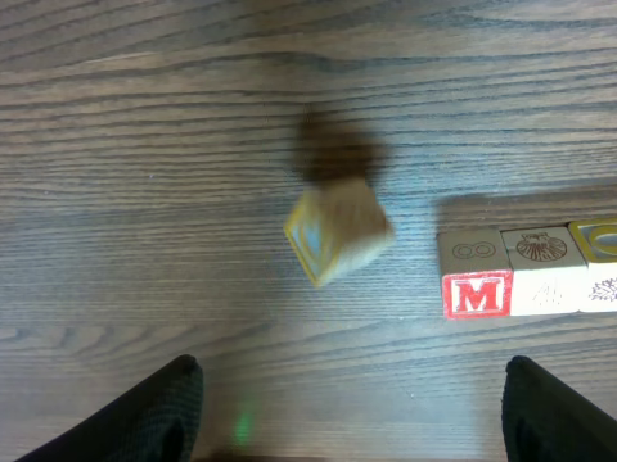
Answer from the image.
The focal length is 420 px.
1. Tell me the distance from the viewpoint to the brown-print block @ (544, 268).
It's roughly 17.0cm from the lens.
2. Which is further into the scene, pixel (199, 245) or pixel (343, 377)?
pixel (343, 377)
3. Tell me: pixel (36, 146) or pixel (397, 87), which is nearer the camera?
Pretty sure it's pixel (397, 87).
